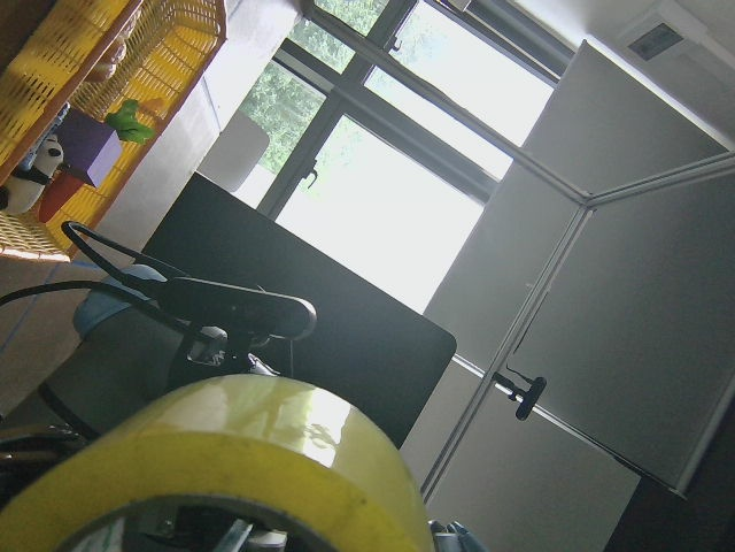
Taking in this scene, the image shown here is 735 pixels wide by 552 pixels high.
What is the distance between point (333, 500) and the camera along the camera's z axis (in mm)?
158

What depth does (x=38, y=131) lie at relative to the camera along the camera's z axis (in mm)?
510

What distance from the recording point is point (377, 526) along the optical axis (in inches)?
6.21

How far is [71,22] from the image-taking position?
0.532 m

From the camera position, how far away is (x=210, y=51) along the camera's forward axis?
83.2 centimetres

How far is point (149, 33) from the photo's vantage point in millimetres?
757

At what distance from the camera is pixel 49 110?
513 millimetres

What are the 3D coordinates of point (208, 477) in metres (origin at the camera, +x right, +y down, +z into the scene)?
(-0.047, 0.059, 0.159)

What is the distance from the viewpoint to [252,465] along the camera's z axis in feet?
0.517

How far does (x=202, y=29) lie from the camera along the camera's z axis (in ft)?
2.664
